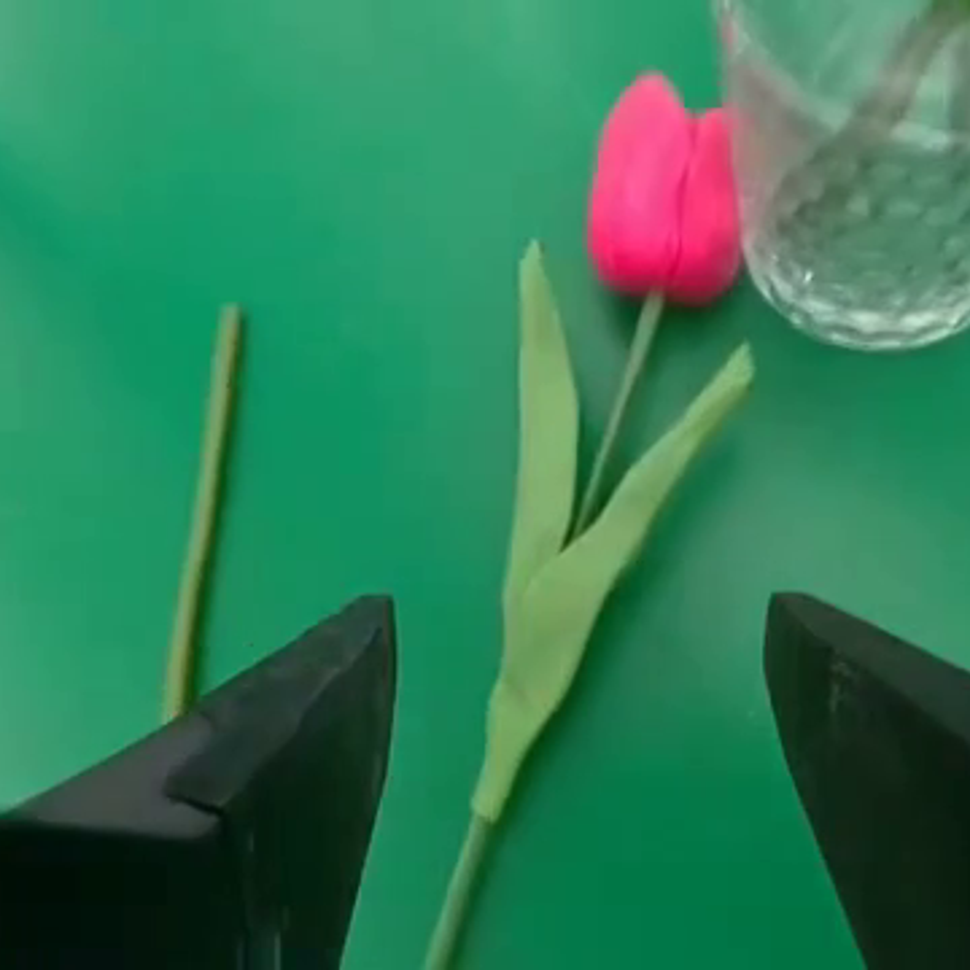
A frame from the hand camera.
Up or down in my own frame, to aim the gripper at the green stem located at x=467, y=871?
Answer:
down
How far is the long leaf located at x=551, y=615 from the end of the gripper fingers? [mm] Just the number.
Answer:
60
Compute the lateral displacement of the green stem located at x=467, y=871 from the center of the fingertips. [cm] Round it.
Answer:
2 left
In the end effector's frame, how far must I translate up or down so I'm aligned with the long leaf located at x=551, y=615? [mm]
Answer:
28 down
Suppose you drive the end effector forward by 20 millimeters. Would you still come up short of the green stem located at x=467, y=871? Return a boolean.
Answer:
True
